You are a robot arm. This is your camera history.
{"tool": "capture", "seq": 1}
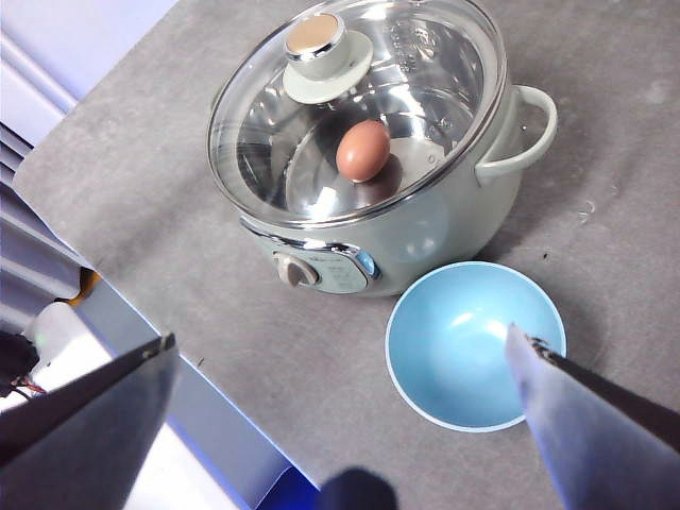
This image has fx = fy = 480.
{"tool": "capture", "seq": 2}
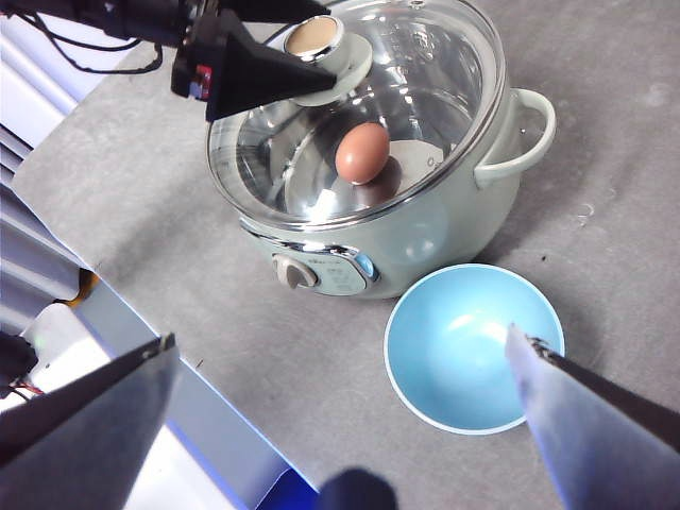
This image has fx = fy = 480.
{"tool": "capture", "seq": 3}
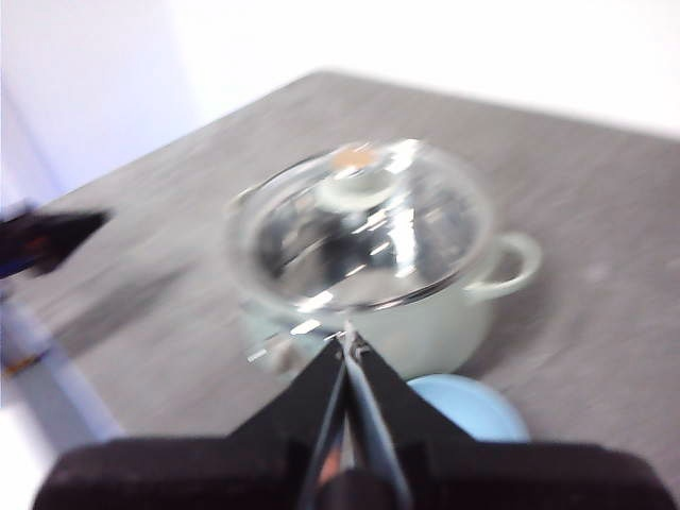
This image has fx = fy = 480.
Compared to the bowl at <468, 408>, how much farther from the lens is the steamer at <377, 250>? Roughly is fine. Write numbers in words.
Fourteen centimetres
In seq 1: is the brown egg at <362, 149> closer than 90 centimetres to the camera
Yep
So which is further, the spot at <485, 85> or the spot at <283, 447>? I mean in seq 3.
The spot at <485, 85>
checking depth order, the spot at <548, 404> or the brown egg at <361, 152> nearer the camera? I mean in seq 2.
The spot at <548, 404>
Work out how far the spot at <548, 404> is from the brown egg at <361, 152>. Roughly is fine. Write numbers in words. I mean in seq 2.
Thirty-two centimetres
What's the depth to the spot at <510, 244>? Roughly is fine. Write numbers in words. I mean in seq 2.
Forty-one centimetres
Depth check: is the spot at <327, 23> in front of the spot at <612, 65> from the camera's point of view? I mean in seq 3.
Nope
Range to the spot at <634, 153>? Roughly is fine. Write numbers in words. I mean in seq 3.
Sixty-eight centimetres
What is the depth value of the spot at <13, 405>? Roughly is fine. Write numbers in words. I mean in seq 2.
Fifty-two centimetres
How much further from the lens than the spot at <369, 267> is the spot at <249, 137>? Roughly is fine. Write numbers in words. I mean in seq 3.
Thirty-six centimetres
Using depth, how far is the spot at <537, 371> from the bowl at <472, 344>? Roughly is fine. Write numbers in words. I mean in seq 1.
Twenty-six centimetres
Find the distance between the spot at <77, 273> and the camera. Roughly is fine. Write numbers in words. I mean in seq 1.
One hundred sixty-five centimetres
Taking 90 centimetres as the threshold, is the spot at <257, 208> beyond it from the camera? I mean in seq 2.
Nope
